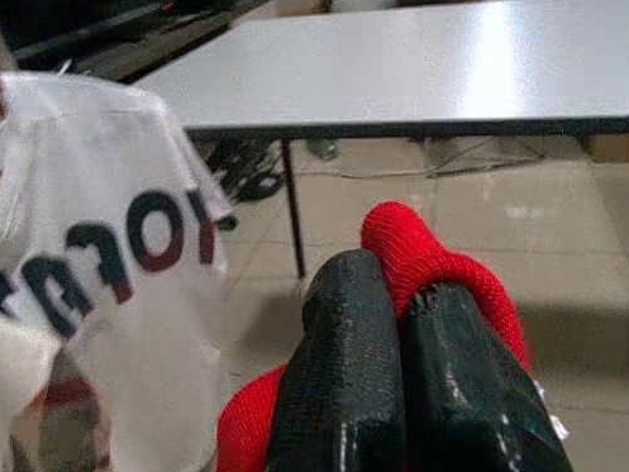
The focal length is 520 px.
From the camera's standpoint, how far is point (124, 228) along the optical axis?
53.0 centimetres

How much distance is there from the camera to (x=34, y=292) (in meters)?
0.480

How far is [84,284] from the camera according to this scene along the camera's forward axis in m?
0.515

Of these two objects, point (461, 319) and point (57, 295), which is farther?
point (57, 295)

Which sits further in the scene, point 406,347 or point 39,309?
point 39,309

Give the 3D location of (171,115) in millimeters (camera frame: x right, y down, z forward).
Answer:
(-139, -117, 514)

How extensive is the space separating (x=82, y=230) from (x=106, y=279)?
0.056 m

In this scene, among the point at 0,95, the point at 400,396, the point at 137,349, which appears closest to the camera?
the point at 400,396

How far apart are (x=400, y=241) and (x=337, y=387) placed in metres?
0.032

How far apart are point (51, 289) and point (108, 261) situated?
0.057 meters

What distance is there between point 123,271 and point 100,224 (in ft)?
0.185

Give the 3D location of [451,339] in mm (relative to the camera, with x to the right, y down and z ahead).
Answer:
(18, 13, 66)

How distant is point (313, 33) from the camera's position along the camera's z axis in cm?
94.0

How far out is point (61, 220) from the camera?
19.37 inches

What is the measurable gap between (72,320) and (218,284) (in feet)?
0.537

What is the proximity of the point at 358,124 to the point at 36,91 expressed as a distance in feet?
0.944

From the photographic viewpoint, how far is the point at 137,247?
54.3 cm

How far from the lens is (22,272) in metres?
0.473

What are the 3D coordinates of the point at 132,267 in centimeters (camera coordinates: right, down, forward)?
(-18.8, 3.3, 54.8)

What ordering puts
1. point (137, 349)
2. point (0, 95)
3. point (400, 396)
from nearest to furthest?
point (400, 396) < point (0, 95) < point (137, 349)

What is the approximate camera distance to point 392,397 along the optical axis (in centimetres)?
5.8

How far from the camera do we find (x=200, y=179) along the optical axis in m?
0.552

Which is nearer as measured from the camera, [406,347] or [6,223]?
[406,347]
